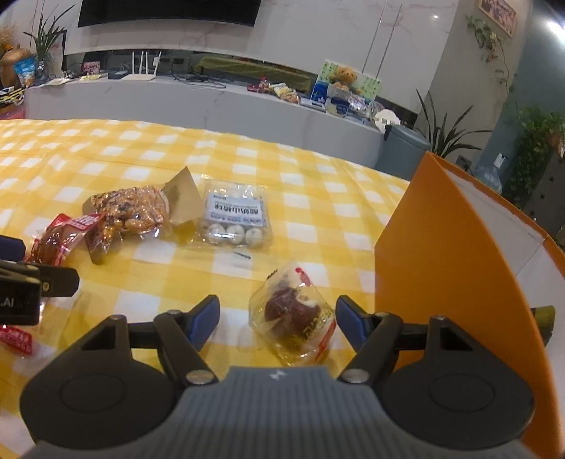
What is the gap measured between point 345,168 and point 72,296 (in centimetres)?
40.1

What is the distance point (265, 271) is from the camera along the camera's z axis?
7.94 inches

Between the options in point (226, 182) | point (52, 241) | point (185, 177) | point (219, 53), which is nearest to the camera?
point (52, 241)

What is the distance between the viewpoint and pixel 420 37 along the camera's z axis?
1117mm

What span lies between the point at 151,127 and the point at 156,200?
24.3 centimetres

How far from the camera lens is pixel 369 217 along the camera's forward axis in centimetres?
30.9

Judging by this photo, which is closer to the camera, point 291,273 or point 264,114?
point 291,273

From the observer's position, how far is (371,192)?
36.9cm

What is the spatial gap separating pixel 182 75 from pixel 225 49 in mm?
296

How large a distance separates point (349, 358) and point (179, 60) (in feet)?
5.528

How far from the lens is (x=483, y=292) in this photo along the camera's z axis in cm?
8.5

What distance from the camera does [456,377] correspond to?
4.7 cm

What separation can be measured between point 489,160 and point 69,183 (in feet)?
7.949

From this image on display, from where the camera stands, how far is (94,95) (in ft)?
3.585

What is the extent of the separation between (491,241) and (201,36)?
5.539ft

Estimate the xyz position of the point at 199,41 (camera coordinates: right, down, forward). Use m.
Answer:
(-0.465, -1.155, 1.188)

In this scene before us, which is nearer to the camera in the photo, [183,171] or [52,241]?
[52,241]

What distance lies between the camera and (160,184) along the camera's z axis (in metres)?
0.256

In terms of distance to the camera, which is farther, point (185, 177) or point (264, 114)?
point (264, 114)

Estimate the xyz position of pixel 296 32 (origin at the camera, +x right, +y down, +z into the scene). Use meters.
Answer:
(0.103, -1.174, 1.177)

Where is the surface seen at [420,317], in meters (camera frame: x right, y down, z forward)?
(0.080, 0.046, 0.130)

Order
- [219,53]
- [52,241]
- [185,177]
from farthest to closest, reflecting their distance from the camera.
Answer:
[219,53]
[185,177]
[52,241]

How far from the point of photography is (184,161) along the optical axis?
30.3 centimetres
